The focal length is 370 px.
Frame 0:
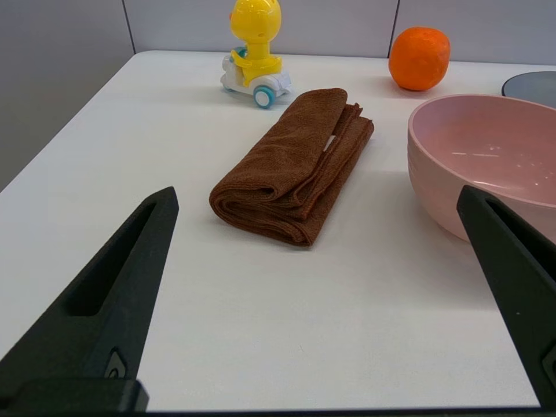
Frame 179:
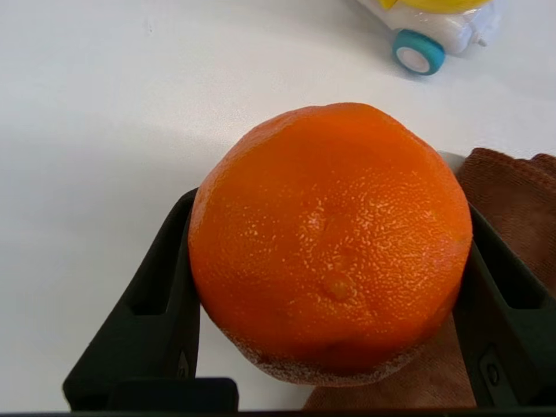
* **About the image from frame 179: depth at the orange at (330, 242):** 7 centimeters
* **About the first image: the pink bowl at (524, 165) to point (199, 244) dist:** 27 centimeters
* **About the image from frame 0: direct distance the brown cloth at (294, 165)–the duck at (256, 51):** 19 centimeters
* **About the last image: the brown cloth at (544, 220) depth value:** 15 centimeters
